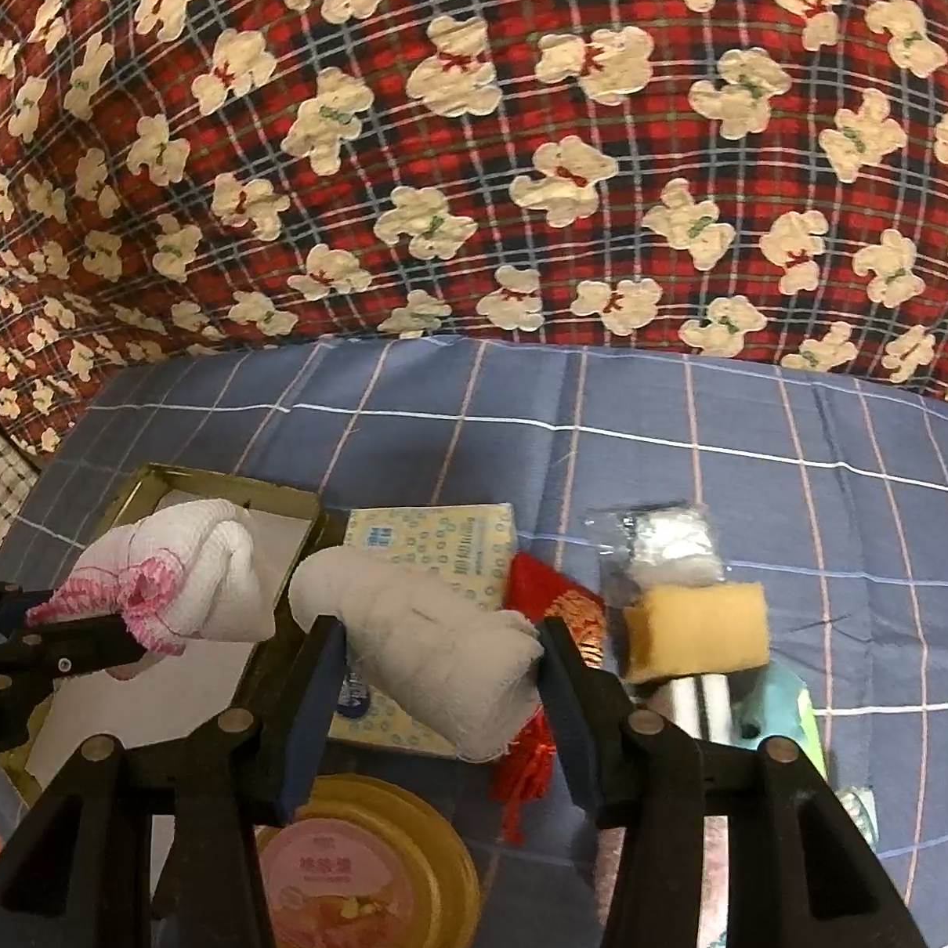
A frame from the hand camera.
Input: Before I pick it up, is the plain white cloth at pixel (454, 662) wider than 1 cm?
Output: yes
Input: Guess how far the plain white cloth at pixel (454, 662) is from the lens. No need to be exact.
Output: That's 10 cm.
